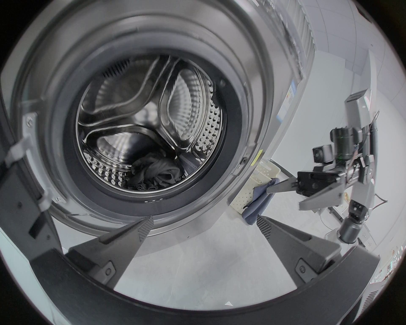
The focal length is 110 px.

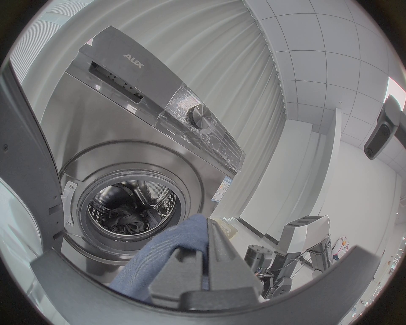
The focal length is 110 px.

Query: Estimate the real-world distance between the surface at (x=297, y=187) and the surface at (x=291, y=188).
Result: Around 0.131 m.
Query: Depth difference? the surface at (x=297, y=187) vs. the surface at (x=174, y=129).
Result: Looks like 1.618 m.
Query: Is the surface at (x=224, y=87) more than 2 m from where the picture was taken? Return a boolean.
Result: false
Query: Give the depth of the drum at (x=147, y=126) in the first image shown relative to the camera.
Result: Depth: 0.365 m.
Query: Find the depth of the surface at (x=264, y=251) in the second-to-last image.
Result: The surface at (x=264, y=251) in the second-to-last image sits about 0.498 m away.
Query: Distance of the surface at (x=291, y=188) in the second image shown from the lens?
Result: Somewhere near 1.913 m.
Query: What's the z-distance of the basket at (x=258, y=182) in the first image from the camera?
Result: Estimated at 0.584 m.
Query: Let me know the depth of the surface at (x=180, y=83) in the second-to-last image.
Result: The depth is 0.344 m.
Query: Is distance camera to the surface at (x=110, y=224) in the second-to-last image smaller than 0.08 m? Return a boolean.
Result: false
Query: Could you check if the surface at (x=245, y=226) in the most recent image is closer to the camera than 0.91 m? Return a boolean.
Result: false
